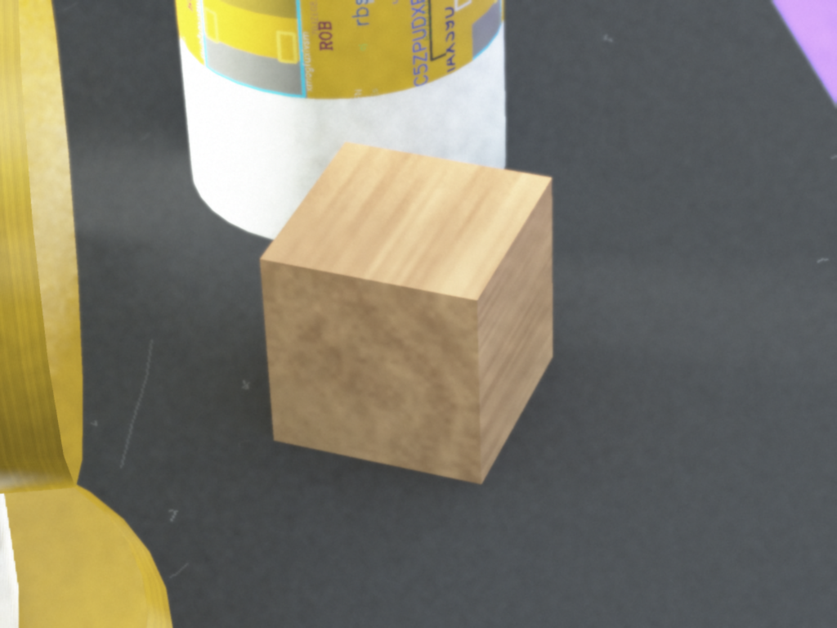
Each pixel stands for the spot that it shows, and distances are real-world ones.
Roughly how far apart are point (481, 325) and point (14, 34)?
178mm

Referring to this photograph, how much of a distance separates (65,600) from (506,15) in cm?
28.2

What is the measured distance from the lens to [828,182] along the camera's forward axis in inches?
26.28

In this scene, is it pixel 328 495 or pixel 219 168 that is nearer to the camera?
pixel 328 495

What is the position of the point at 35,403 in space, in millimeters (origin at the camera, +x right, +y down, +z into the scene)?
(-56, 13, 412)

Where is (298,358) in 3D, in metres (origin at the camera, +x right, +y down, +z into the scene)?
(-0.025, 0.009, 0.578)

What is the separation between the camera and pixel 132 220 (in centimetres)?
66.4

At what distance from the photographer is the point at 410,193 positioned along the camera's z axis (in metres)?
0.585

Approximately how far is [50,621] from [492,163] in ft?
0.680

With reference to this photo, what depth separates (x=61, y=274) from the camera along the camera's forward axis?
449mm

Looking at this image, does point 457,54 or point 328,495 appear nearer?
point 328,495

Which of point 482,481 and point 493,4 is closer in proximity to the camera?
point 482,481

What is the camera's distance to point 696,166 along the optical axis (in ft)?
2.215

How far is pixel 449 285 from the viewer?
55.7cm

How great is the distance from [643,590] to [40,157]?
0.594ft

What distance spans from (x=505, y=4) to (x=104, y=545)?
272 mm

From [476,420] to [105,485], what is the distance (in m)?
0.079

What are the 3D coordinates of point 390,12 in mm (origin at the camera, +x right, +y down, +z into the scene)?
(-6, -66, 618)

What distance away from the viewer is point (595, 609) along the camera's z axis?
547 millimetres

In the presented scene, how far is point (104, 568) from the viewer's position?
508mm

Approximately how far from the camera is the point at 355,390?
578 millimetres
